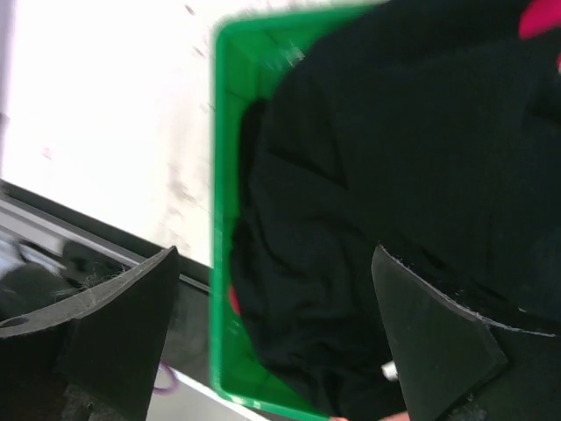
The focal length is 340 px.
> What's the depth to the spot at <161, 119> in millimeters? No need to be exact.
416mm
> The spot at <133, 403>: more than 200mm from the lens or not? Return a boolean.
False
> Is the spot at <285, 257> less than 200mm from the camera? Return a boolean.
False
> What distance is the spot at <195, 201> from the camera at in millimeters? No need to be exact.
411mm
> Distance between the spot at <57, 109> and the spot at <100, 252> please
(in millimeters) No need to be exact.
210mm
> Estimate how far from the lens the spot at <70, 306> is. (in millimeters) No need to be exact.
87mm
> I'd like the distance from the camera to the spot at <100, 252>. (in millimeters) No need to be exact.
455mm
